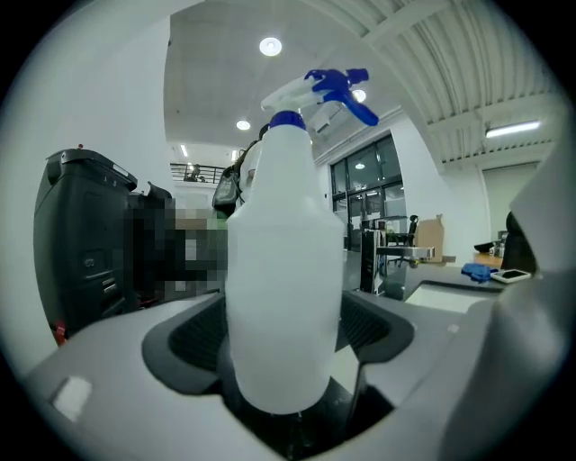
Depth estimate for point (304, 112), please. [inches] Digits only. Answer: 156.8
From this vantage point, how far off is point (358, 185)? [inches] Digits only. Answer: 196.1
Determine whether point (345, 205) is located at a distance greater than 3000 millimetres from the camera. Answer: yes
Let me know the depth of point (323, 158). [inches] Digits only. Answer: 231.9
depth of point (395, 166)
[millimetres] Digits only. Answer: 3624
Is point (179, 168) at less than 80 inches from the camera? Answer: no
